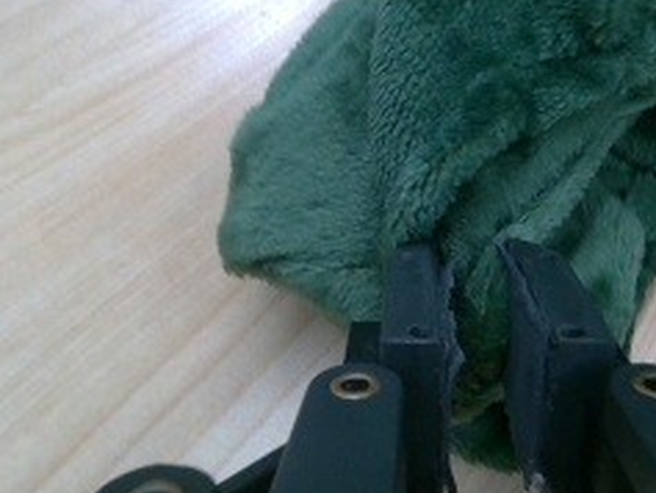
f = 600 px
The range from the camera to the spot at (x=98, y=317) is 7 inches.
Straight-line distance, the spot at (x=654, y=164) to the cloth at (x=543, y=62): 2 inches.
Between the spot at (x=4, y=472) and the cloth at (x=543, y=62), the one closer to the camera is the cloth at (x=543, y=62).
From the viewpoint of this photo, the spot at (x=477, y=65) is 4 inches away.
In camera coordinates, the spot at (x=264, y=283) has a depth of 6 inches.
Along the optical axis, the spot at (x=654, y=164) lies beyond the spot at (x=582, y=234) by 1 inch.
